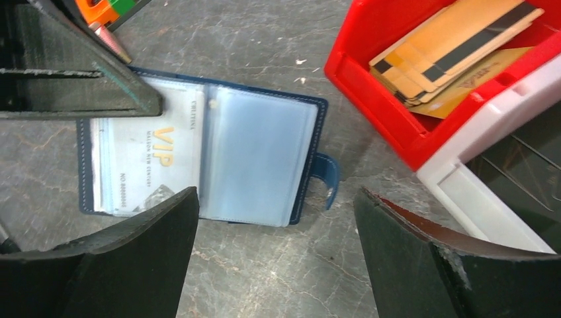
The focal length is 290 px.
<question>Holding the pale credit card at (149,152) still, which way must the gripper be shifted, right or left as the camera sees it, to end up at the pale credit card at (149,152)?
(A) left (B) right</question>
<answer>A</answer>
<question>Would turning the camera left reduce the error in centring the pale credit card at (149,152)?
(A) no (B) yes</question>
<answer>B</answer>
